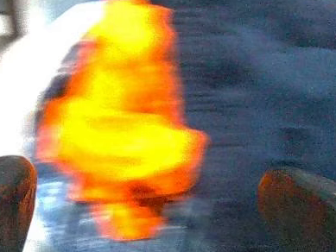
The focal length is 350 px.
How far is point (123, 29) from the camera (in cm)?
20.9
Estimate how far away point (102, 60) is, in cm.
21.0
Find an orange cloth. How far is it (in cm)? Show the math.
Location: (118, 143)
Edge pixels: (66, 84), (202, 159)
Span in pixels = sqrt((202 - 66)^2 + (159 - 84)^2) = 155 px
True span: about 9.3 cm
Depth = focal length * true span / span in pixels = 350 * 9.3 / 155 = 21.0 cm
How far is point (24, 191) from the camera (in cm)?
8.9
